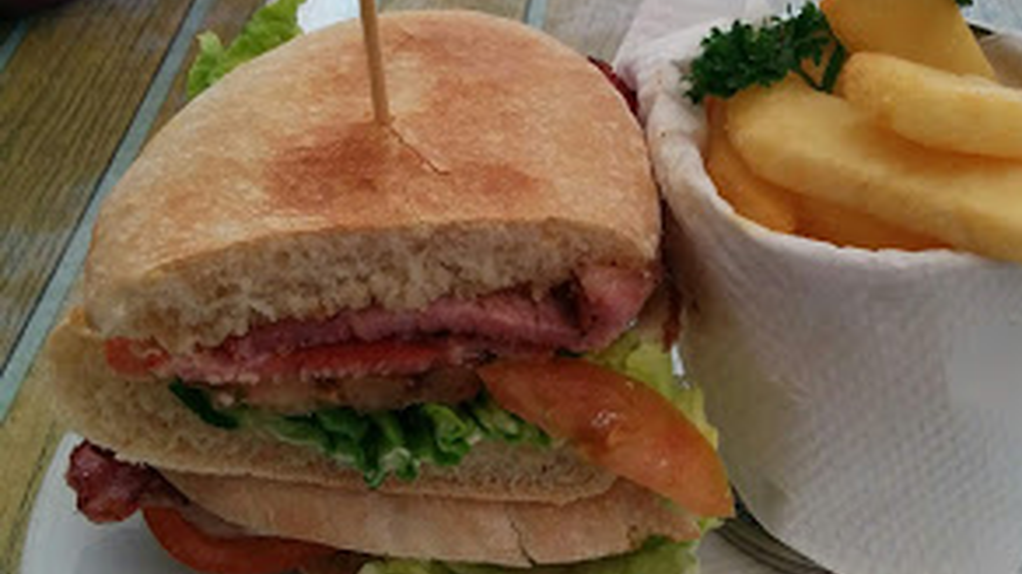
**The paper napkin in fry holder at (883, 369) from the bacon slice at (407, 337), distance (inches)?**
About 3.3 in

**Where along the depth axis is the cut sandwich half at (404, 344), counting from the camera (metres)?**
About 0.436 m

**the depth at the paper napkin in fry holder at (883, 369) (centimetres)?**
About 41.7 cm

